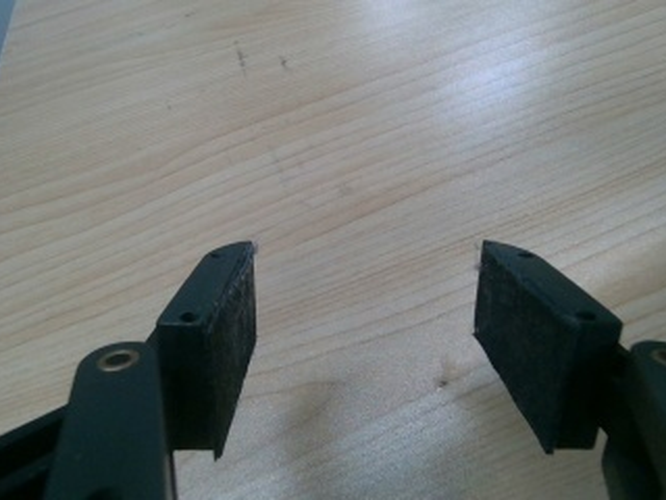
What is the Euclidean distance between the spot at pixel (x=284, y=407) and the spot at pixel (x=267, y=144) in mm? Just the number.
117
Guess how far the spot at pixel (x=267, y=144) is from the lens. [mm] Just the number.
200
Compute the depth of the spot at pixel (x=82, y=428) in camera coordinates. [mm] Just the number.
53
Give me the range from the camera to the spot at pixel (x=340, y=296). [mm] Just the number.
148
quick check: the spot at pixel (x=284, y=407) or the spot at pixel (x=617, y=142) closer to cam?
spot at pixel (x=284, y=407)
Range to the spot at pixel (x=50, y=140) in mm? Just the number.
229
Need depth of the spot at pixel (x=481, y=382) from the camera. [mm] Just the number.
125
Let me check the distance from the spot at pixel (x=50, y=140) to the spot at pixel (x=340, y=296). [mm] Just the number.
184
